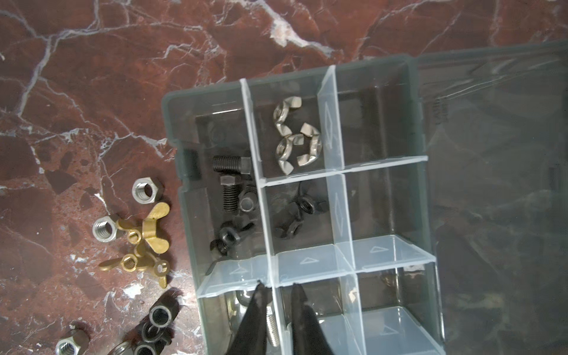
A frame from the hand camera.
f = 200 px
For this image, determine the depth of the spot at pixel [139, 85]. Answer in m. Its depth is about 0.201 m.
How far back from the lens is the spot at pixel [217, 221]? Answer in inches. 8.2 in from the camera.
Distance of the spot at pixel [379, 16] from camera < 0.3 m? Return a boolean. true
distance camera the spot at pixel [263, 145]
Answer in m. That's 0.204 m.
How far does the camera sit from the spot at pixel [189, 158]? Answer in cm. It's 17.1 cm away.
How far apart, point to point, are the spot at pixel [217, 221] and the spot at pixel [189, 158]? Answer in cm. They're about 7.0 cm apart.
